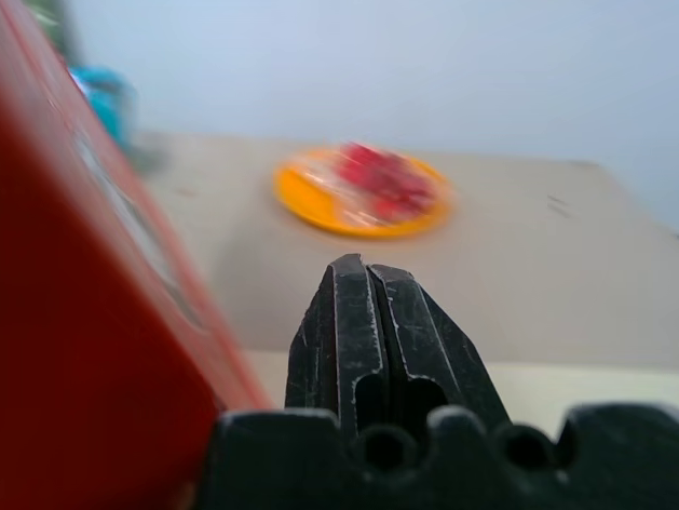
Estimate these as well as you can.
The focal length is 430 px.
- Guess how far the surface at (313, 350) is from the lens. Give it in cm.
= 7.1
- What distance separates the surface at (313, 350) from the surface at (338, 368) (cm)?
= 0.8
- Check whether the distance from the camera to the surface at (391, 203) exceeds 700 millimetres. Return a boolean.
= false
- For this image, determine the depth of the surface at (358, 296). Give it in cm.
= 7.7
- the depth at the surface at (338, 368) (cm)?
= 6.4
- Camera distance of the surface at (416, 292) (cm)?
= 8.0
